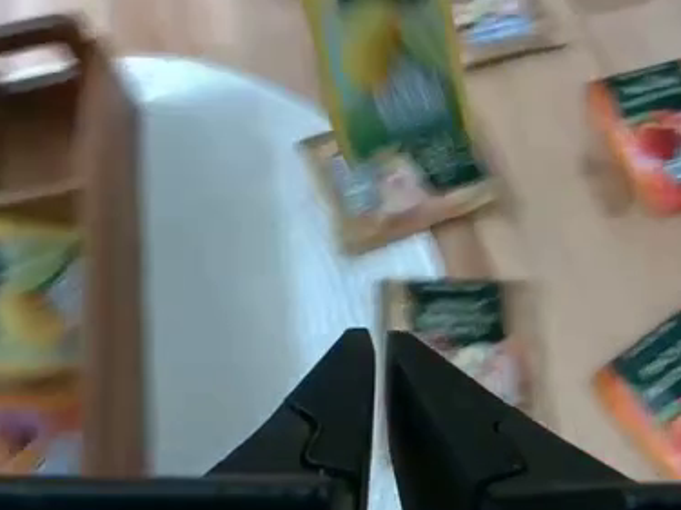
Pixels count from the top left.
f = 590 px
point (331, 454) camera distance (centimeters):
6.2
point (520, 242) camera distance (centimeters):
26.4
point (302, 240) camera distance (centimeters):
27.3
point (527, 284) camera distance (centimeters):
25.6
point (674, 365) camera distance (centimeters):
23.3
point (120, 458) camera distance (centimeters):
21.2
